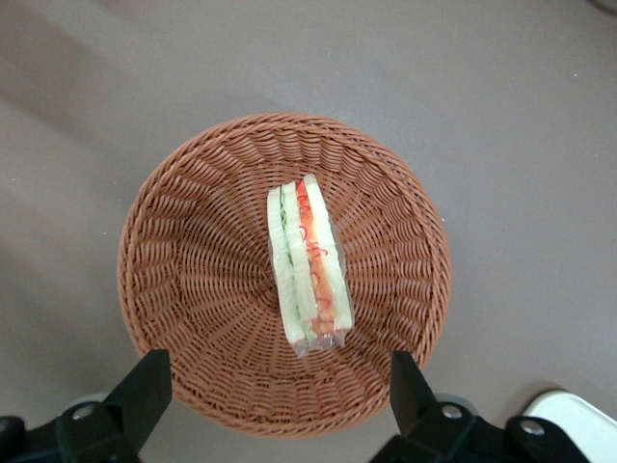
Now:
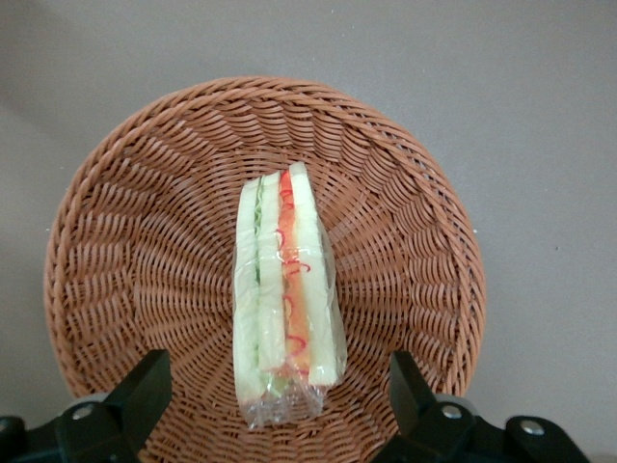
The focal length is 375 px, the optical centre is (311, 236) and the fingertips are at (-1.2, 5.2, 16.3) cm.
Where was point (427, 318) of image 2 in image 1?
[410, 287]
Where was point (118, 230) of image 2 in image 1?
[168, 231]
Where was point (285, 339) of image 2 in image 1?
[316, 301]
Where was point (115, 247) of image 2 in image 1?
[166, 244]
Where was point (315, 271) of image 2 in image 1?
[331, 254]
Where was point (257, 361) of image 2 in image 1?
[299, 315]
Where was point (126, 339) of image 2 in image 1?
[177, 316]
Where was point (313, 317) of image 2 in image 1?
[334, 285]
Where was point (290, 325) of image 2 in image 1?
[318, 291]
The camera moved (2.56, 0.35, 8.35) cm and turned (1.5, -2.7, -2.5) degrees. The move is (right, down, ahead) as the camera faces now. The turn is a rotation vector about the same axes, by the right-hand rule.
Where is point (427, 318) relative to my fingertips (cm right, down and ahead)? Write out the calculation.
Match in image 1: (410, 287)
Lens distortion: small, but there's too little parallax to triangulate reliably
Depth: about 26.2 cm
Right of the camera = (x - centre x) * depth / focal length = (427 - 311) * 26.2 / 375 = 8.1 cm
Down from the camera = (y - centre y) * depth / focal length = (318 - 236) * 26.2 / 375 = 5.7 cm
Offset = (right, down, depth) - fingertips = (8.1, 5.7, 26.2) - (-1.2, 5.2, 16.3) = (9.3, 0.5, 9.9) cm
Between the fingers? no
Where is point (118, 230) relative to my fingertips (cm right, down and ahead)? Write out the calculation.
Match in image 1: (168, 231)
Lens distortion: small
With the camera's turn undone = (168, 231) rotated by (-1.5, 2.7, 2.5) degrees = (188, 235)
Parallax in x = 188 - 118 = 70 px
Pixels from centre = 188 - 311 = -123 px
Depth = (focal length * move right - pixels from centre * move ahead) / parallax = (375 * 2.56 - (-123) * 8.35) / 70 = (960 - (-1027.05)) / 70 = 1987.05 / 70 = 28.4 cm
Right of the camera = (x - centre x) * depth / focal length = (118 - 311) * 28.4 / 375 = -14.6 cm
Down from the camera = (y - centre y) * depth / focal length = (230 - 236) * 28.4 / 375 = -0.5 cm
Offset = (right, down, depth) - fingertips = (-14.6, -0.5, 28.4) - (-1.2, 5.2, 16.3) = (-13.4, -5.7, 12.1) cm
Between the fingers? no
